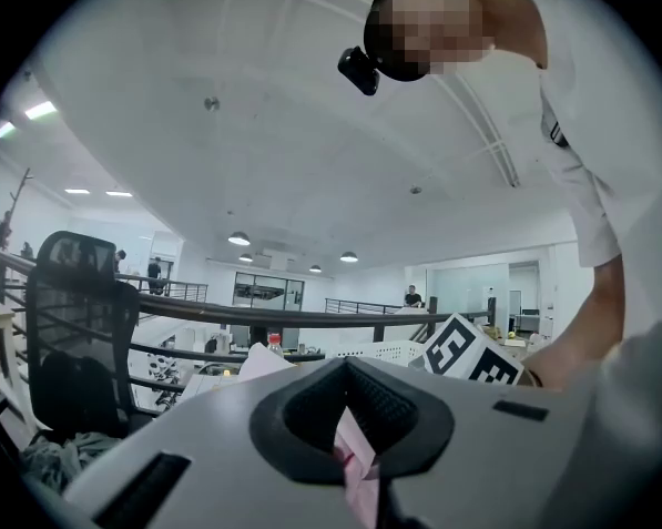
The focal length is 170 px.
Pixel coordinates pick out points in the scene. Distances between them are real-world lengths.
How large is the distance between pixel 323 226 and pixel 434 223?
3072 mm

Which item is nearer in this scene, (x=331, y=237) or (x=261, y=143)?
(x=261, y=143)

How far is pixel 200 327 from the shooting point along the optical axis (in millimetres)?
5678

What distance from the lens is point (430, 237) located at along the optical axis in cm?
355.9

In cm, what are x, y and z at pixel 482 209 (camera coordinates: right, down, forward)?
(307.3, -116.7, 258.4)

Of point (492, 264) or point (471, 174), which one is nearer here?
point (471, 174)

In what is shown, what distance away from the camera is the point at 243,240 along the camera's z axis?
11.607 feet

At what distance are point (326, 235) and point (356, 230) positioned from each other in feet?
3.475

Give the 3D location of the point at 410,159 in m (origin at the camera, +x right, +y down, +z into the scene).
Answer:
(1.327, -1.801, 2.398)

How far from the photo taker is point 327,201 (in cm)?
389.0

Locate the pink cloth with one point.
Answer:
(355,464)

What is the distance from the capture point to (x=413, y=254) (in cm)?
393.9

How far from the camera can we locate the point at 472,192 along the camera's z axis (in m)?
2.685

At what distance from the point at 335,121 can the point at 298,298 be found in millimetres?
5741

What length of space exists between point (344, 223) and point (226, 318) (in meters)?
4.427

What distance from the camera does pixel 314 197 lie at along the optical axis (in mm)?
3806

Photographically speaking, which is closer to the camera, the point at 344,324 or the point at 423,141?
the point at 344,324

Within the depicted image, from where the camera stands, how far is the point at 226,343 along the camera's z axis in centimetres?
612.0
